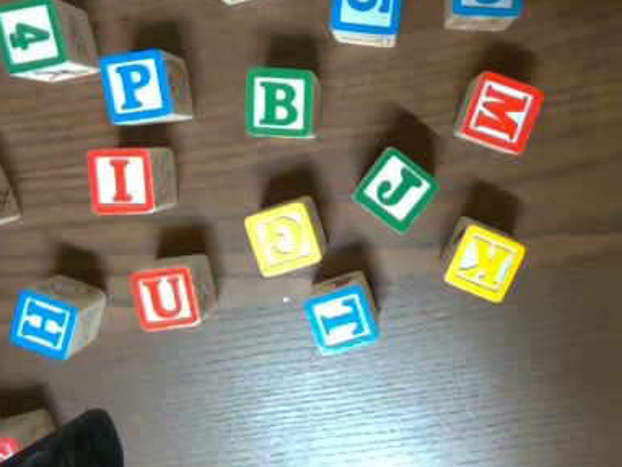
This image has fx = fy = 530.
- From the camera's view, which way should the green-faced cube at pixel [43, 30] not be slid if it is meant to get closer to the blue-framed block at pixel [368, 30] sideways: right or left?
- left
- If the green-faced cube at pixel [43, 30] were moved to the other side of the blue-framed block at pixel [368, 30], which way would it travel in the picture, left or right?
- right
